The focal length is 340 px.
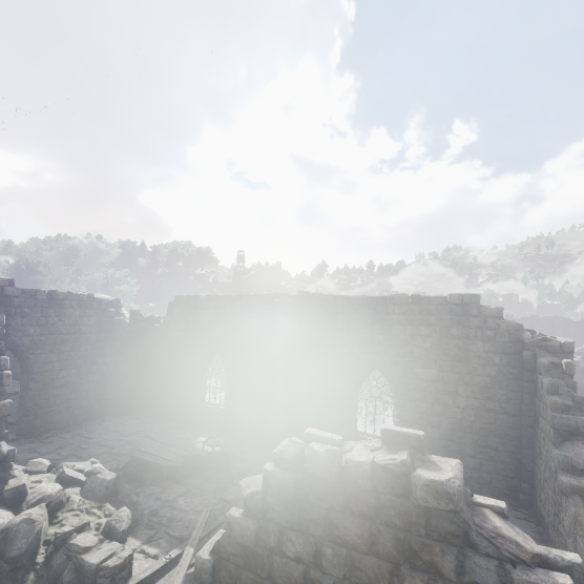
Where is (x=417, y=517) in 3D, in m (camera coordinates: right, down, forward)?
(1.53, 2.78, 4.16)

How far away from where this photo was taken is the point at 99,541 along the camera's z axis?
730 cm

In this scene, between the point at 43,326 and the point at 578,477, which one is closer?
the point at 578,477

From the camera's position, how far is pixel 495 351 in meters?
12.3

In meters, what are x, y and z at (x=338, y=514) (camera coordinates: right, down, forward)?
(0.62, 3.02, 4.53)

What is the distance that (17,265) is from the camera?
6772cm

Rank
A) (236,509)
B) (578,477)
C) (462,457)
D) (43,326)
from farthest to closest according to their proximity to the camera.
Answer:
(43,326), (462,457), (578,477), (236,509)

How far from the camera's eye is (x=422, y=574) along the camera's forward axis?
408 centimetres

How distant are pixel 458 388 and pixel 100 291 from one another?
237 feet

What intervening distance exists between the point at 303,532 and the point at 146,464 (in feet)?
33.6

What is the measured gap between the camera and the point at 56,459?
12508 mm

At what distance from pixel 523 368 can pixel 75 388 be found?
19.3m

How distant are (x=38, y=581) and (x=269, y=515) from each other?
19.5ft

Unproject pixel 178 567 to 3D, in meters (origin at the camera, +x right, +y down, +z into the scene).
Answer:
(-2.50, 6.05, 7.15)

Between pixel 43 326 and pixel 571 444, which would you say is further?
pixel 43 326

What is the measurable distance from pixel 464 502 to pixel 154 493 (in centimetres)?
996

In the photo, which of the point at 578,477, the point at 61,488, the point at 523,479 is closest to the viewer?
the point at 578,477

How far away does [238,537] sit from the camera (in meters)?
5.04

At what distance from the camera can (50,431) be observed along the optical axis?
1512 centimetres

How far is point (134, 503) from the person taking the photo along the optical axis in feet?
32.5

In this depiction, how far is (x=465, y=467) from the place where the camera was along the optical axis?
12260mm

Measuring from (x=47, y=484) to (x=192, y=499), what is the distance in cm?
407

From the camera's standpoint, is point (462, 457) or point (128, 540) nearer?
point (128, 540)
